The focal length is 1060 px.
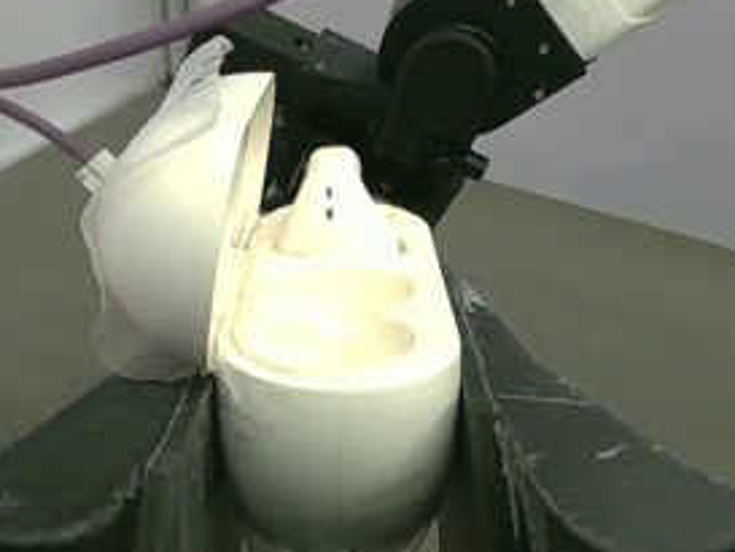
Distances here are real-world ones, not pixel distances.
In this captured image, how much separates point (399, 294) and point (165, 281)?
0.030 metres

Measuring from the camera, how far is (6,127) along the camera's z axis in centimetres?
86.5

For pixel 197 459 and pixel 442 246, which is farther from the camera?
pixel 442 246

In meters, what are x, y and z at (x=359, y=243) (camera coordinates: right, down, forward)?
(-0.001, -0.004, 0.123)

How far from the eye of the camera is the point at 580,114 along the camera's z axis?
0.852 metres

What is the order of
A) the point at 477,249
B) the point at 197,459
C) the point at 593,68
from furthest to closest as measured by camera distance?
1. the point at 593,68
2. the point at 477,249
3. the point at 197,459

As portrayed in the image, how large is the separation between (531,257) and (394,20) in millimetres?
407

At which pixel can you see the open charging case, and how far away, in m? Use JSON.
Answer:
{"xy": [340, 383], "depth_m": 0.096}

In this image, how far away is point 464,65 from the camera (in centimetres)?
36.1

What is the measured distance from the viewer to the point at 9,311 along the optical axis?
68.0cm

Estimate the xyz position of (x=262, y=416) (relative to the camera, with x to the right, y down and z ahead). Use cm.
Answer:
(-1.0, 1.3, 9.8)

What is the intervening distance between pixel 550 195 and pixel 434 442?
0.815 m

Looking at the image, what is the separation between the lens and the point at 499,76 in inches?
14.64

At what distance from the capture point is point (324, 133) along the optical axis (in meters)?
0.404

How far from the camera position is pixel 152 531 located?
0.239 feet

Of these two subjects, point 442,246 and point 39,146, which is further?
point 39,146

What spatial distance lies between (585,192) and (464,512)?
2.660 ft

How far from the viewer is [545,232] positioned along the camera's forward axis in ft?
2.567
